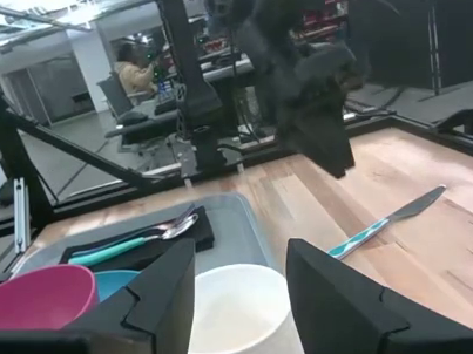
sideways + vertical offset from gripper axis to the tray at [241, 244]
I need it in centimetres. right by 4, then down by 19
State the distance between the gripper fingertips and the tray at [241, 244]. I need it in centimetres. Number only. 39
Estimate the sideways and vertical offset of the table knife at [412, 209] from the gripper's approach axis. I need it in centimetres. right by 24, then down by 13
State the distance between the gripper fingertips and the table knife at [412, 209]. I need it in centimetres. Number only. 43
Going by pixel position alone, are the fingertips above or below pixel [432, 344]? above
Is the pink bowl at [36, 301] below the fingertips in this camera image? yes
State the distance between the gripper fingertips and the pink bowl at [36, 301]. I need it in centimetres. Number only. 32
